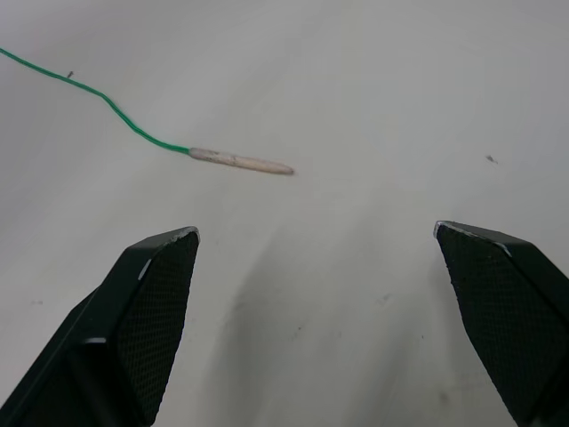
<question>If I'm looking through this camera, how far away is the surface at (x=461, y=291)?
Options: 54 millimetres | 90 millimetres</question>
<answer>90 millimetres</answer>
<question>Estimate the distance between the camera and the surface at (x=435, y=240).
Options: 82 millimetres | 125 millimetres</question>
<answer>125 millimetres</answer>
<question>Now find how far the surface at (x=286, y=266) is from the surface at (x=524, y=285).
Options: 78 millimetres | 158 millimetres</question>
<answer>78 millimetres</answer>
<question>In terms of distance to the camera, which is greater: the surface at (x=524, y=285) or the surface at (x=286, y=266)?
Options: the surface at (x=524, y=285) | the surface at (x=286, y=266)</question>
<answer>the surface at (x=286, y=266)</answer>
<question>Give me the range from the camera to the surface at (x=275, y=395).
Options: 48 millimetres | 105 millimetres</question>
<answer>105 millimetres</answer>
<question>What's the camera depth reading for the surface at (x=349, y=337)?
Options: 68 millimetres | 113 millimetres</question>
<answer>113 millimetres</answer>
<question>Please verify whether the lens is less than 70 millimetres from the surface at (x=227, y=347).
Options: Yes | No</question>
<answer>No</answer>
